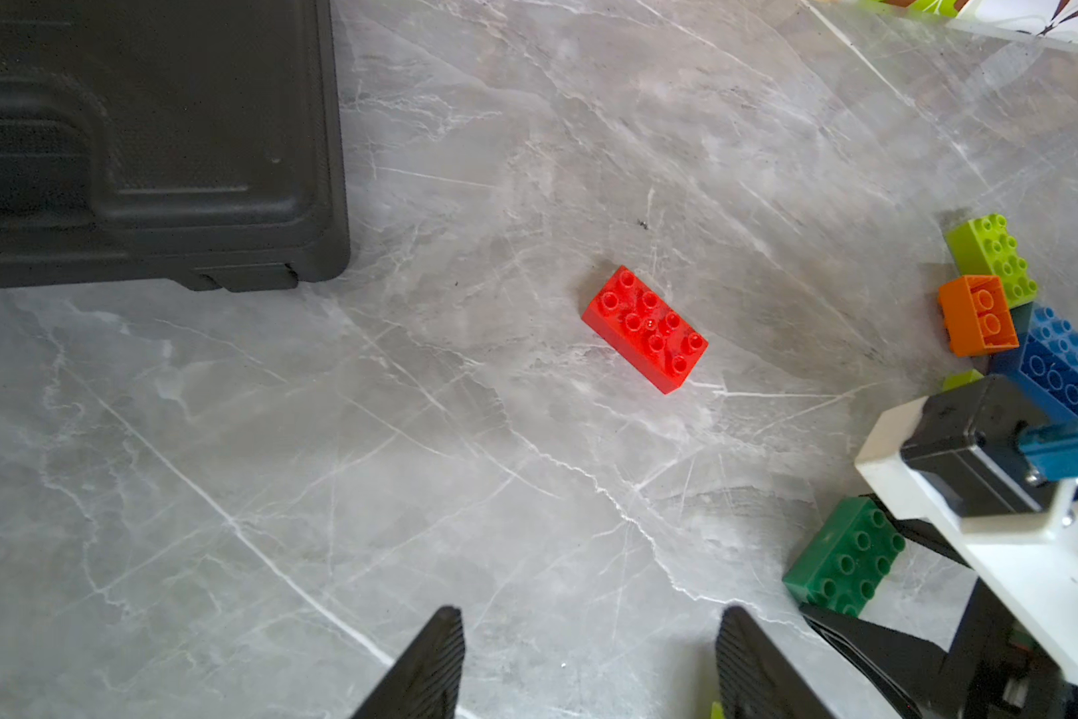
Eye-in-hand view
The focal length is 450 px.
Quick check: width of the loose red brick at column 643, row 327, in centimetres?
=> about 3.6 centimetres
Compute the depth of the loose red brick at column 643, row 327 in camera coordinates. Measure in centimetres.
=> about 24.0 centimetres
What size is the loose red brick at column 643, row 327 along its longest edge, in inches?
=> about 2.4 inches
